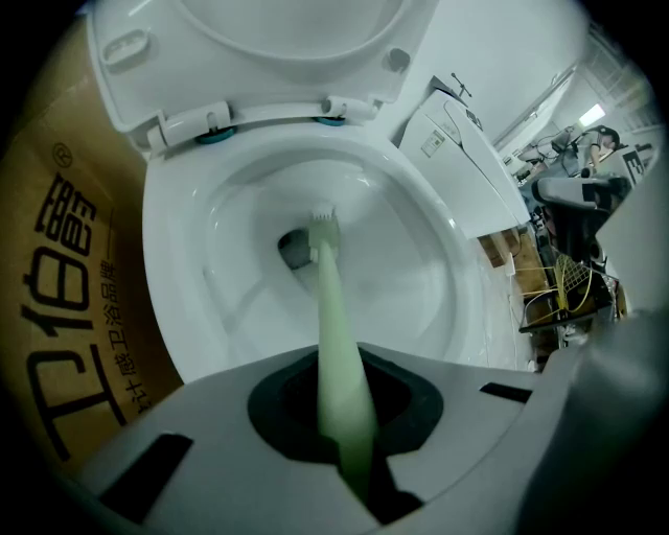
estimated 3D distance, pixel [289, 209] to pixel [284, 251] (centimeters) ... 14.2
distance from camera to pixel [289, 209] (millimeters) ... 269
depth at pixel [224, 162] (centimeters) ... 13.1
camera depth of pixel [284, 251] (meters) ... 0.388
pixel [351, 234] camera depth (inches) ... 12.1
